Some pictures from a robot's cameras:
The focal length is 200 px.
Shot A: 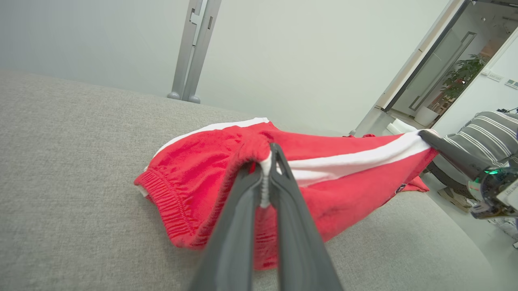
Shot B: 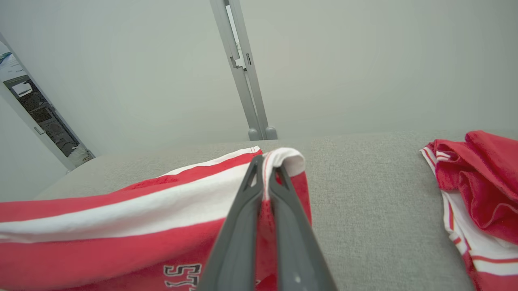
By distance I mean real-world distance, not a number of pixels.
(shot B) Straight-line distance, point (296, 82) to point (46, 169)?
105.3 centimeters.
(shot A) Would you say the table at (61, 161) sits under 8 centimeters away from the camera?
Nope.
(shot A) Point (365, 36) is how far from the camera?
80.6 centimeters.
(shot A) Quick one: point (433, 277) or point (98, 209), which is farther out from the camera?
Point (433, 277).
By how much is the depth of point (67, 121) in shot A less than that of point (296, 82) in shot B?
41.1 centimeters.
